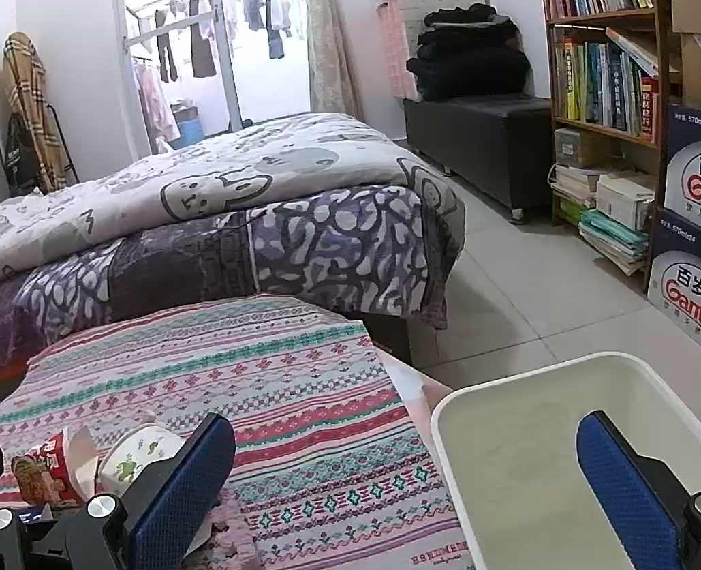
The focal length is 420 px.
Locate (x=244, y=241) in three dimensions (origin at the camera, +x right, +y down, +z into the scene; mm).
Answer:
(-166, -68, 639)

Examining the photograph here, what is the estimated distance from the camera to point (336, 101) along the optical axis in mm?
2335

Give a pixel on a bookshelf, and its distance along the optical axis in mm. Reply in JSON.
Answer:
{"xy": [605, 54], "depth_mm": 827}

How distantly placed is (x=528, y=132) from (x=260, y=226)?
0.92 meters

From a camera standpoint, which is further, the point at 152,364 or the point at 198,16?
the point at 198,16

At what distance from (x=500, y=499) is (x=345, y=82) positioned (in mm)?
2404

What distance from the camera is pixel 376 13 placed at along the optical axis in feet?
7.16

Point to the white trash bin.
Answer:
(580,483)

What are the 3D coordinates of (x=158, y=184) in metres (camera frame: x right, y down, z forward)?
(-0.376, -0.194, 0.740)

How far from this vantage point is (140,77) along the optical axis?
232.8cm

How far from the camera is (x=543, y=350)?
2.530 ft

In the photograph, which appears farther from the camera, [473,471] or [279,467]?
[473,471]

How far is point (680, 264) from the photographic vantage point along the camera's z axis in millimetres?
683

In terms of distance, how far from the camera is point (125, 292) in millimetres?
632

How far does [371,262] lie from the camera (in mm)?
614

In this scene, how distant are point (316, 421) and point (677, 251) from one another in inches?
31.80

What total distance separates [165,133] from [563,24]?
2478mm

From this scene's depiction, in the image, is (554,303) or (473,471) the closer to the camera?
(473,471)

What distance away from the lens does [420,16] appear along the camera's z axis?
1766 mm

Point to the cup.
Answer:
[139, 457]
